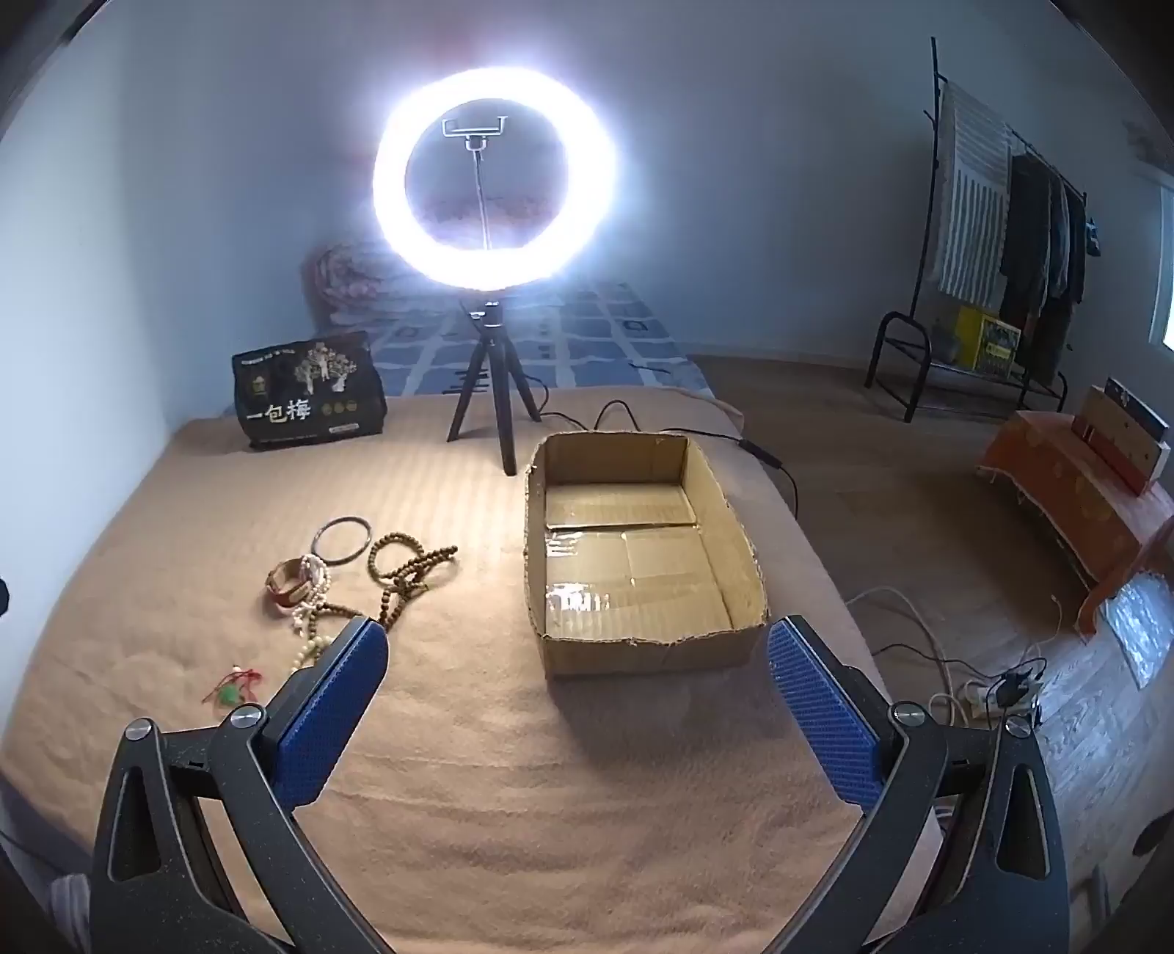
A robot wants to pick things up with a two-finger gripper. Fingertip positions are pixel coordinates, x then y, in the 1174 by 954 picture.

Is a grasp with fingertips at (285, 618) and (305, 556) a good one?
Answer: Yes

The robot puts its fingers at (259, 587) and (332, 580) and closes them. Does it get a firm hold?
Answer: Yes

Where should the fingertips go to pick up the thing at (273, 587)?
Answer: [[264, 604], [334, 561]]

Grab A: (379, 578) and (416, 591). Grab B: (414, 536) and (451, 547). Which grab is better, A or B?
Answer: A

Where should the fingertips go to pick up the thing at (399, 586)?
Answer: [[376, 591], [437, 575]]

